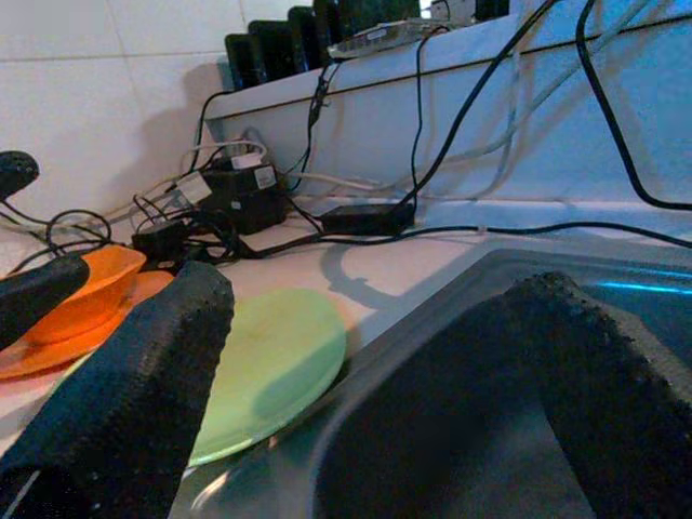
depth reading for the green plate near 270,361: 341 mm
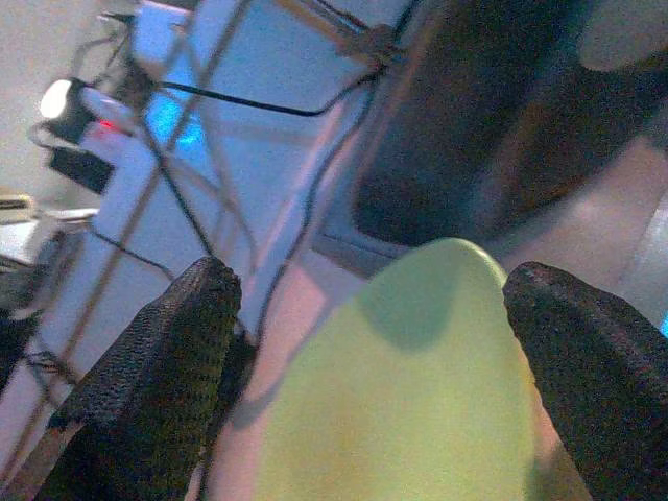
depth reading for the plate near 406,408: 200 mm
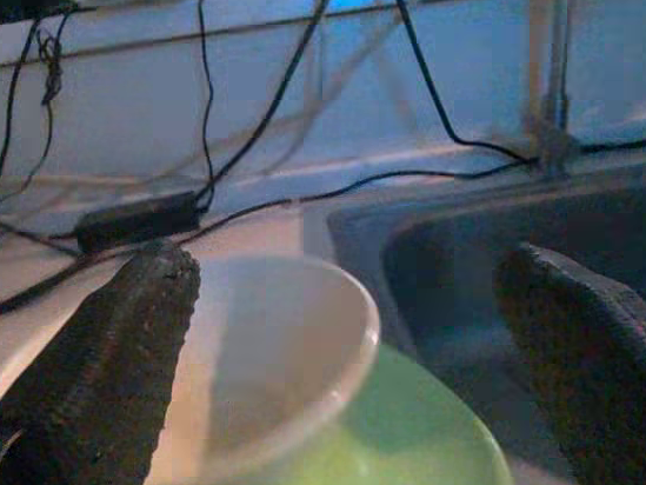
depth reading for the white bowl near 270,350: 244 mm
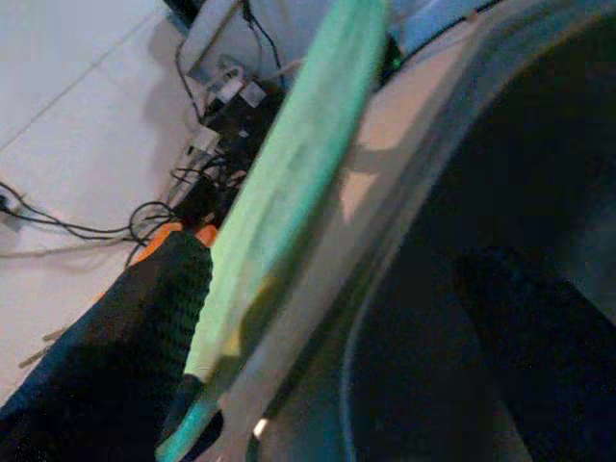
depth reading for the point at 193,269: 88 mm
